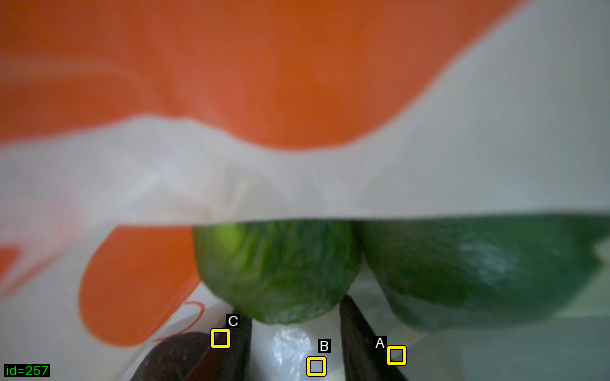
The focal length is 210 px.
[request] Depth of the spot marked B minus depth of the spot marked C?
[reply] 4.6 centimeters
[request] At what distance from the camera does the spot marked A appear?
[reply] 10.1 centimeters
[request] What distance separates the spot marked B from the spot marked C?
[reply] 7.4 centimeters
